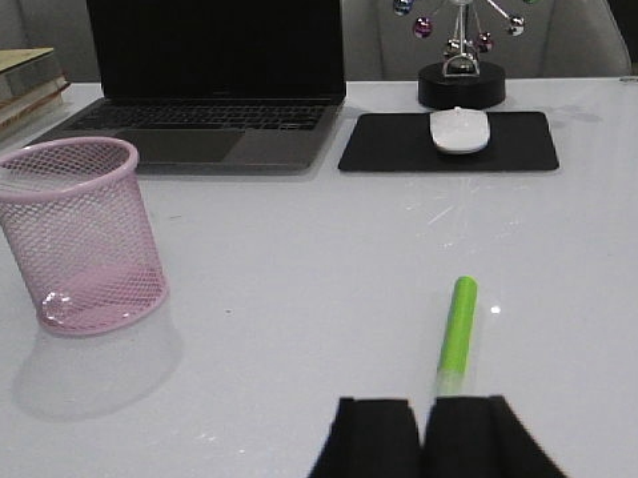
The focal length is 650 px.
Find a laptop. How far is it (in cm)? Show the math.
Position in the image: (208, 60)
Opposite edges: (99, 69), (342, 69)
Apparent size = 342 − 99 = 243 px
True size ≈ 29.5 cm
Depth = focal length × true size ÷ apparent size = 650 × 29.5 ÷ 243 = 78.9 cm
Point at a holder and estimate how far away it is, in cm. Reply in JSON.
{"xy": [80, 235], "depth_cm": 38.1}
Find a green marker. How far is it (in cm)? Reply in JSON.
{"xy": [456, 332], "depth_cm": 38.0}
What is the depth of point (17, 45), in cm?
110.5
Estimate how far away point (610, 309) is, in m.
0.417
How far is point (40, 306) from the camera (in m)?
0.407
